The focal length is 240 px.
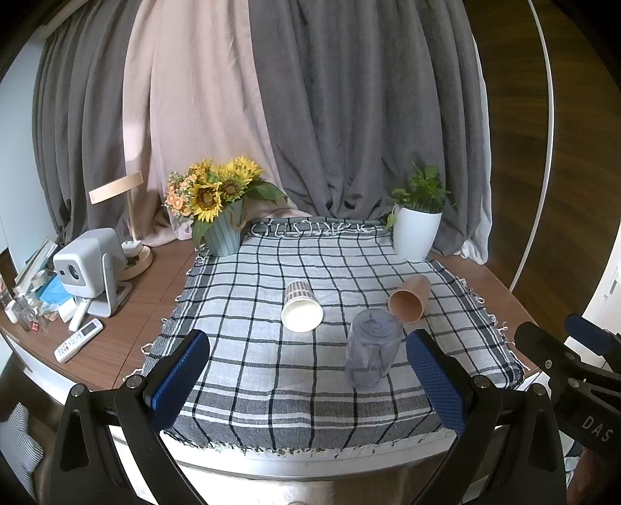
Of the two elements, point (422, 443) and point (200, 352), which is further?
point (422, 443)

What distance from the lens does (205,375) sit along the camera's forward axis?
33.6 cm

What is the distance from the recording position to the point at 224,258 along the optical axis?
65.6cm

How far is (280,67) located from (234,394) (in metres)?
0.77

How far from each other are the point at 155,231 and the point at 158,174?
0.23m

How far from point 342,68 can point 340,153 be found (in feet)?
0.91

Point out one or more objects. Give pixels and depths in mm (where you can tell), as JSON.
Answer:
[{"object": "paper cup", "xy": [300, 307], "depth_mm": 411}, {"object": "white plant pot", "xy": [415, 228], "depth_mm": 587}, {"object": "remote", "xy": [78, 339]}, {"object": "projector", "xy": [91, 268]}, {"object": "clear plastic cup", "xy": [372, 354]}, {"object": "sunflower vase", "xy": [221, 209]}]

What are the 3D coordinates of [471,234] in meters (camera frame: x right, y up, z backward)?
(0.530, 0.097, -0.634)

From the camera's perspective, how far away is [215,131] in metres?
0.60

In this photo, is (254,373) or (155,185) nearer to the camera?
(254,373)

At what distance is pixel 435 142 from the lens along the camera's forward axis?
558 millimetres

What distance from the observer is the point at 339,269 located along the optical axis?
2.013 feet

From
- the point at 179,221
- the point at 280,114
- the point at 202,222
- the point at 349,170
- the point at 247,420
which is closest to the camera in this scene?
the point at 247,420

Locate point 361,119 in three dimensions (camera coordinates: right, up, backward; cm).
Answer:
(15.3, 41.0, -57.4)

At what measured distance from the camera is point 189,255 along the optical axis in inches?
27.04

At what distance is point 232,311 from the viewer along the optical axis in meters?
0.47

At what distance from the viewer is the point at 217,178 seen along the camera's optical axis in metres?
0.52

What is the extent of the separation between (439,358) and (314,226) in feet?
2.35
